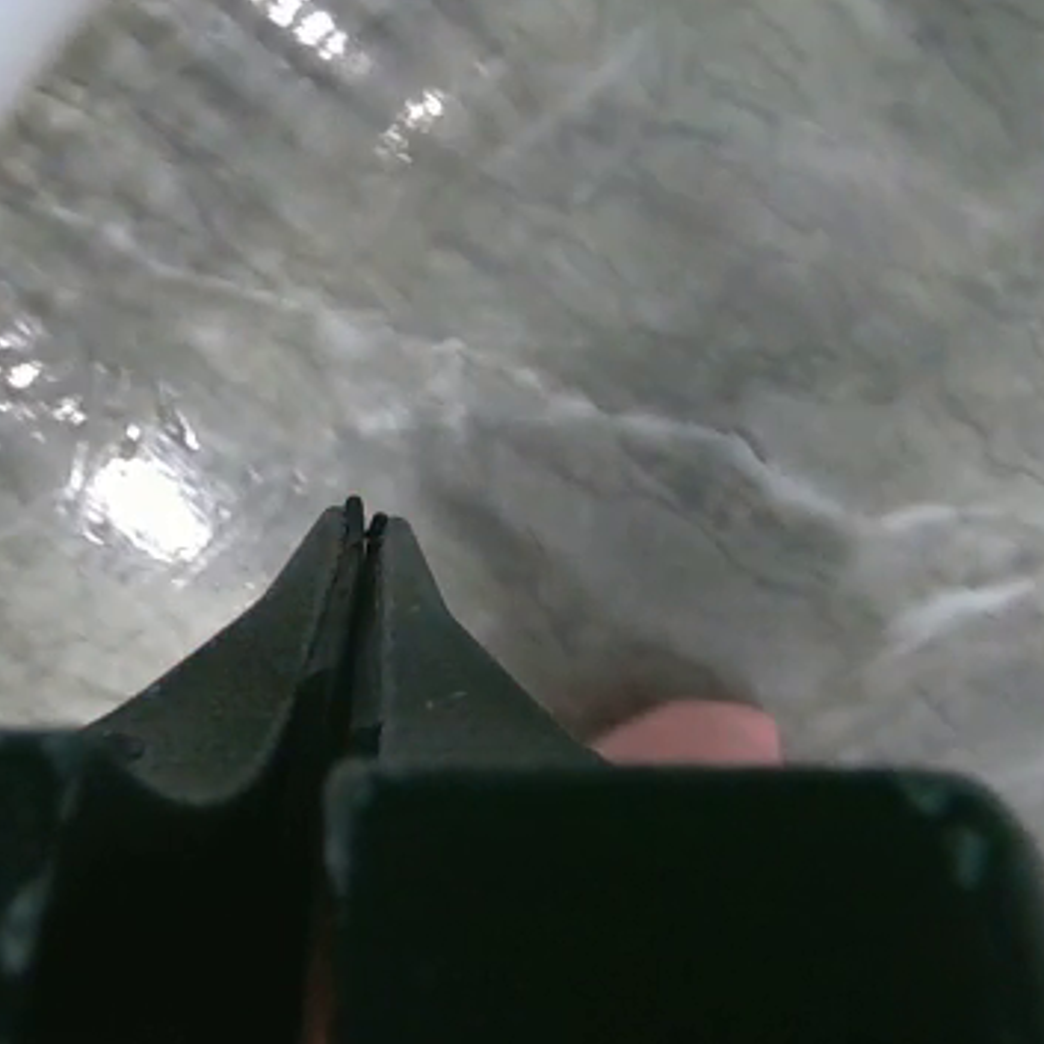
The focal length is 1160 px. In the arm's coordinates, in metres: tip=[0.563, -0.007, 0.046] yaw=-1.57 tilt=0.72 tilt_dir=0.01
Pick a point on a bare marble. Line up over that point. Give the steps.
Bare marble: pixel (731, 149)
Where the gripper would land: (380, 488)
Error right in the image ≈ 0.050 m
Error up in the image ≈ 0.050 m
Image right, in the arm's axes = (cos(yaw), sin(yaw)) = (cos(-1.57), sin(-1.57)) = (0.001, -1.000)
Image up, in the arm's axes = (-sin(yaw), cos(yaw)) = (1.000, 0.001)
Move = error right × image right + error up × image up = 0.050 × (0.001, -1.000) + 0.050 × (1.000, 0.001) = (0.050, -0.050) m
New position = tip + move = (0.563, -0.007) + (0.050, -0.050) = (0.613, -0.057) m
Distance to move = √(0.050² + (-0.050)²) = 0.071 m
Lined up to begin with (within 0.02 m)? 0.071 ≥ 0.02, so no
